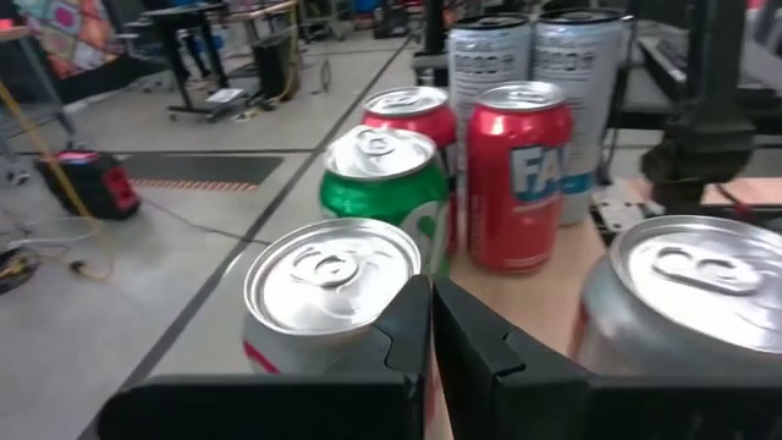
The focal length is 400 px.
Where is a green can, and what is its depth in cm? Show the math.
Pixel: (384, 183)
Edge pixels: (321, 190), (447, 205)
Size in the image = √((447 - 321)² + (205 - 190)²) = 127 px
Physical size ≈ 5.9 cm
Distance = focal length × physical size / size in the image = 400 × 5.9 / 127 = 18.6 cm
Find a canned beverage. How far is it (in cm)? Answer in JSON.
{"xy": [522, 122], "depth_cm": 22.4}
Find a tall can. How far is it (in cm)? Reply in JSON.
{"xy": [579, 34], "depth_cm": 24.5}
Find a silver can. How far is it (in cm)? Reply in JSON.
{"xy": [682, 292], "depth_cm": 9.9}
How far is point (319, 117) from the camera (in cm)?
350.6
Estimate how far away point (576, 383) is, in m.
0.04
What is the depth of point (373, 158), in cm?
17.9
